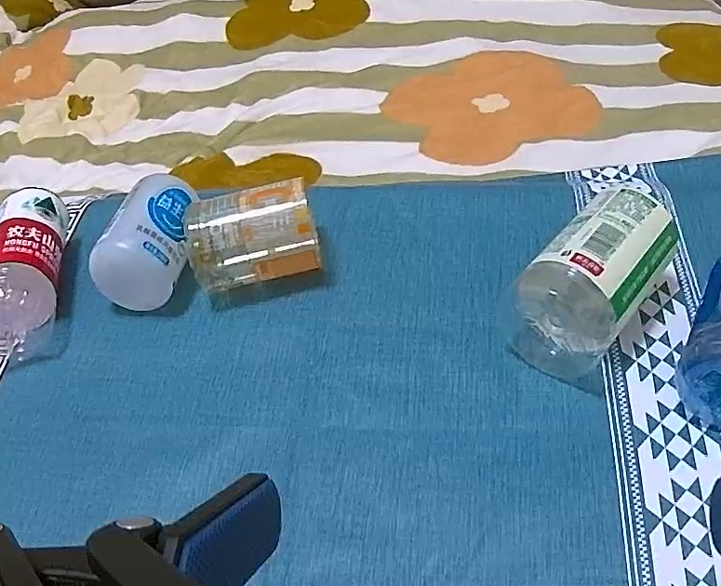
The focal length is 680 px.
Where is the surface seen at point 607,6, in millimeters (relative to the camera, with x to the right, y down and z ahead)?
(402, -494, 1055)

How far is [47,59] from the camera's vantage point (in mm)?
1190

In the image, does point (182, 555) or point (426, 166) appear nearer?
point (182, 555)

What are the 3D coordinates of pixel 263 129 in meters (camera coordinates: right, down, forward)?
(-0.133, -0.217, 0.909)

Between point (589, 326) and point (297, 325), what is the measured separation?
0.559ft

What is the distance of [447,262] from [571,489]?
170mm

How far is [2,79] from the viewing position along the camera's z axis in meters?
1.202

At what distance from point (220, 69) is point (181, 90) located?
0.234ft

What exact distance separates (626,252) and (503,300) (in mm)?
85

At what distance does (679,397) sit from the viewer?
0.318 meters

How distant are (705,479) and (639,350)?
0.285 feet

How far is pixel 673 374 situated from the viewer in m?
0.346

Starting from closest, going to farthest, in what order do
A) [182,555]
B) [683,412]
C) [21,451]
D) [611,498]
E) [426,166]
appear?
1. [182,555]
2. [611,498]
3. [683,412]
4. [21,451]
5. [426,166]

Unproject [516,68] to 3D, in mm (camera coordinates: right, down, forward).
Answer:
(211, -318, 924)

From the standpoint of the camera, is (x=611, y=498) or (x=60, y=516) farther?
(x=60, y=516)

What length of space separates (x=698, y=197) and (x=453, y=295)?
196 mm

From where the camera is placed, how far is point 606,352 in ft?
1.120

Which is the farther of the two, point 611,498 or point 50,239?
point 50,239

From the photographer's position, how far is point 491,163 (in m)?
0.791

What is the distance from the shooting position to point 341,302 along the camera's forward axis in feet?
1.371

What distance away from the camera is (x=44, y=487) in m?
0.356

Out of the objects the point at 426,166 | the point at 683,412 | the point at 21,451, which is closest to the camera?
the point at 683,412

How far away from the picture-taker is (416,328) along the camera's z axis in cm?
39.6
